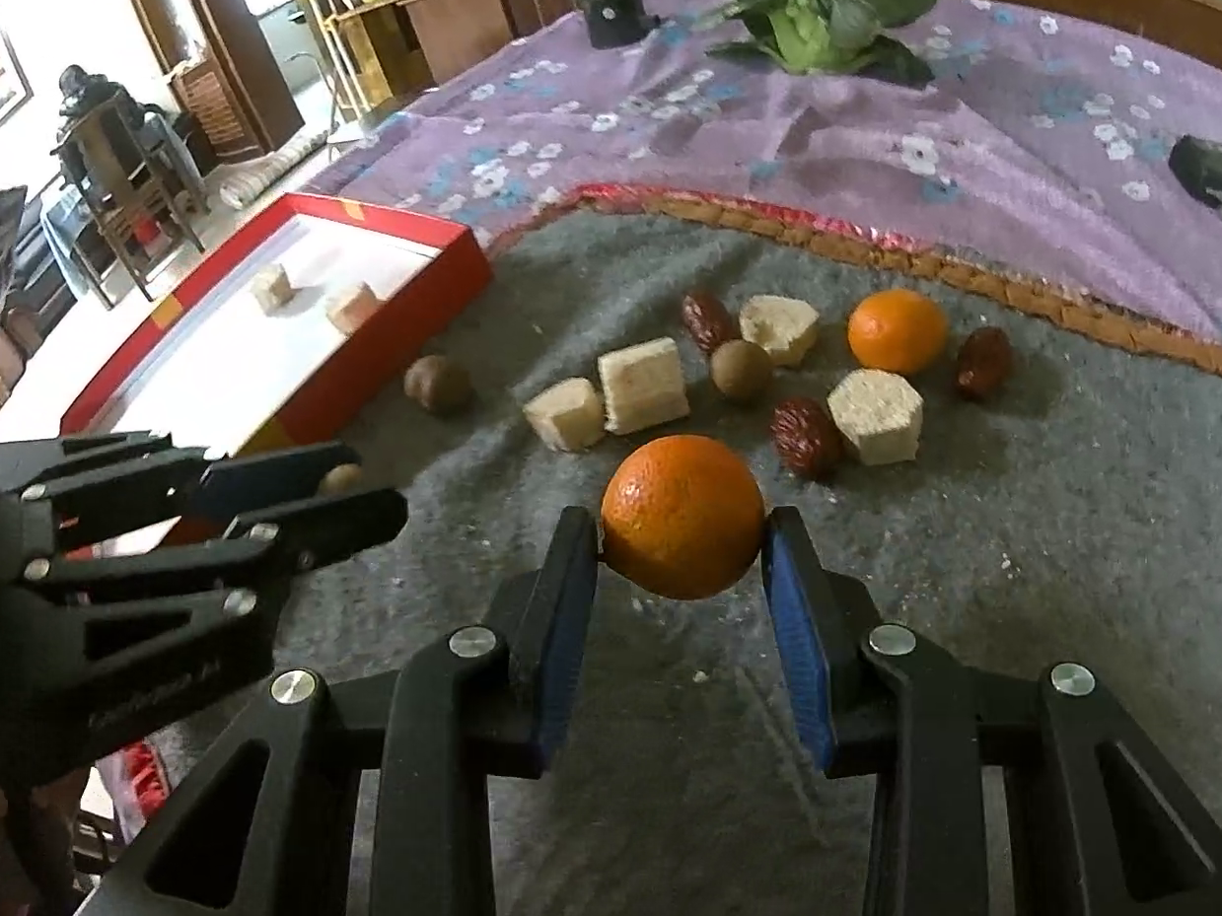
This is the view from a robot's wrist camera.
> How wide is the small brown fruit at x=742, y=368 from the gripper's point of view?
approx. 0.8 in
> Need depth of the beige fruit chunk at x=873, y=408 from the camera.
approx. 7.1 in
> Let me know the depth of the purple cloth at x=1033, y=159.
approx. 10.3 in
